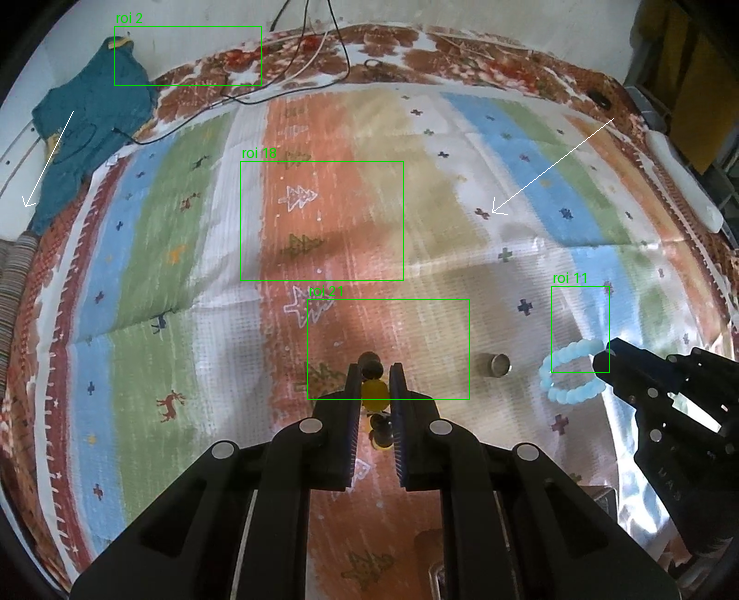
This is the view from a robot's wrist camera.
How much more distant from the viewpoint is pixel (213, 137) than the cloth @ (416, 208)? Just about 2.2 in.
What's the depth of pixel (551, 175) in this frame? 13.2 in, roughly.
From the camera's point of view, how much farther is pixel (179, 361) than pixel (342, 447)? 5.1 in more distance.
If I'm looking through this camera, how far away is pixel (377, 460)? It's about 7.2 in away.
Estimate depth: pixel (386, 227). I'd say 10.7 in.
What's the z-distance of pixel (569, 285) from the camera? Close to 9.8 in.
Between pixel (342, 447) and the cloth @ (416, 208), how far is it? I get 10.2 in.
